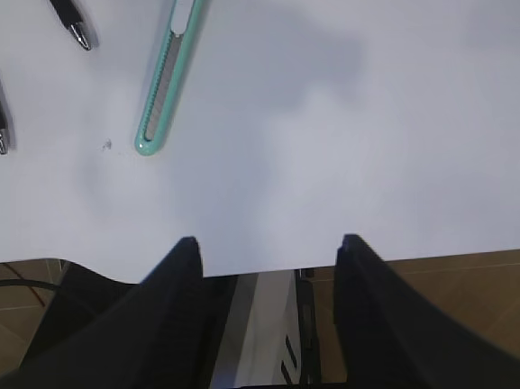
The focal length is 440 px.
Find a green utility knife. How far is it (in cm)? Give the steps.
Location: (159, 104)
Opposite edges: (160, 51), (189, 59)
Span in pixels = sqrt((189 - 160)^2 + (59 - 51)^2) = 30 px
Actual span: about 1.7 cm
Depth = focal length * actual span / span in pixels = 440 * 1.7 / 30 = 24.9 cm
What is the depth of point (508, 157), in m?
0.27
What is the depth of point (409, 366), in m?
0.07
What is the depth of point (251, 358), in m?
0.69
